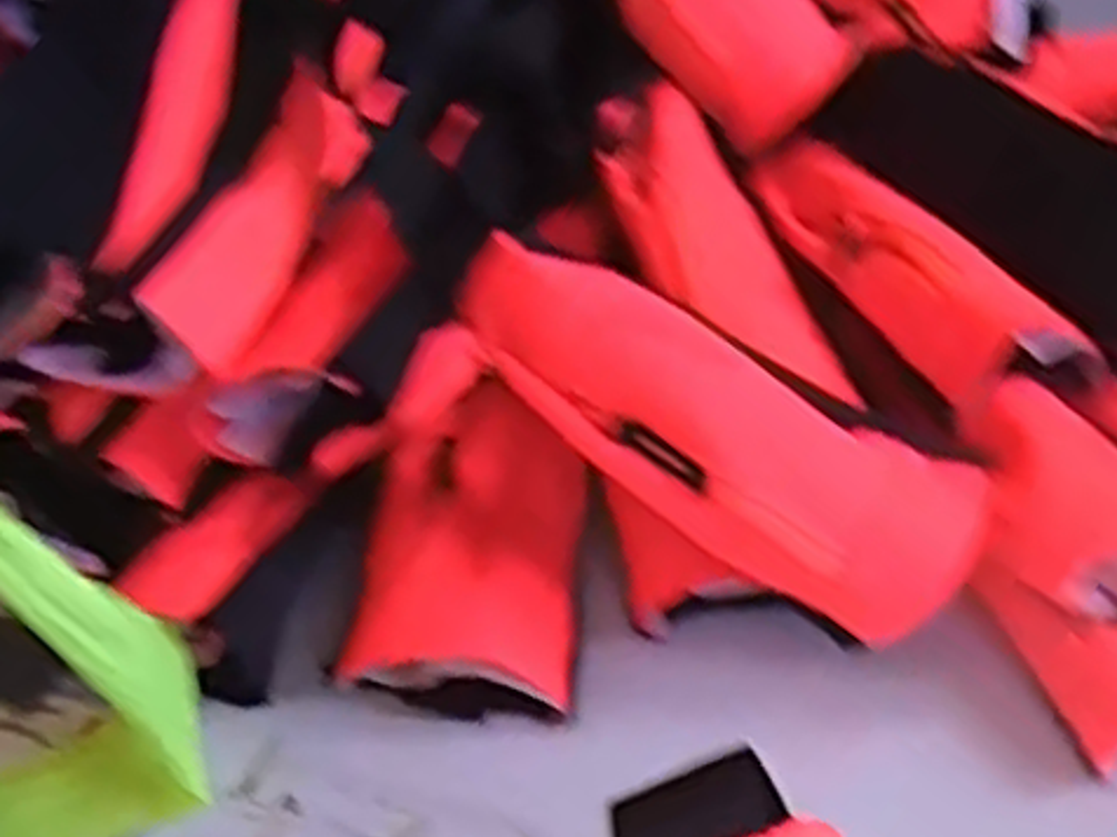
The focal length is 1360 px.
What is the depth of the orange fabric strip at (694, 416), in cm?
55.8
